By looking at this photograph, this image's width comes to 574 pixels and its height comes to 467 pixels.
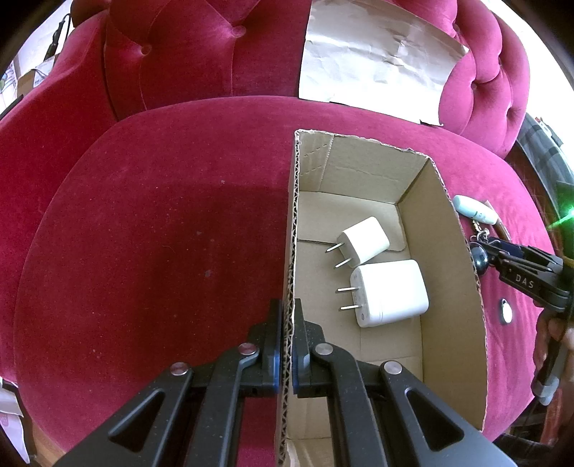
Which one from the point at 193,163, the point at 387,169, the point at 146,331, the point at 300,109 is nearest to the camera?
the point at 146,331

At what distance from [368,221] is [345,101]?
11.51 inches

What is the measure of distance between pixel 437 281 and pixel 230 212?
0.18 metres

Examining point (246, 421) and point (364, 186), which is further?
point (364, 186)

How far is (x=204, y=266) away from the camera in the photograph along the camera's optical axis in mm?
165

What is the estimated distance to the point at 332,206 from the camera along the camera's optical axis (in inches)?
7.73

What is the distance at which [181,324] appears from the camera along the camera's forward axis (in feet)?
0.46

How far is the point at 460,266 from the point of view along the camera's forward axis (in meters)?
0.11

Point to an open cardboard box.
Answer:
(292, 222)

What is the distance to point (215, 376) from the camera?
0.211 feet

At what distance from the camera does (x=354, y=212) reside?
0.641ft

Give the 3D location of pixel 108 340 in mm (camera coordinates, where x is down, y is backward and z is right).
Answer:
(74, -126, -142)

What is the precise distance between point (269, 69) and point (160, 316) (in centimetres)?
40.2

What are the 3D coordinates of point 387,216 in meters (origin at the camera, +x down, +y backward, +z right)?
(-0.031, -0.196, 0.101)

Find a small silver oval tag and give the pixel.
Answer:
(506,310)

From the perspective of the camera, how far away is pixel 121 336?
0.425ft

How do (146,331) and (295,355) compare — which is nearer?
(295,355)

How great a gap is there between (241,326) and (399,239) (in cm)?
15.4

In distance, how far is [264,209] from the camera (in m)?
0.19
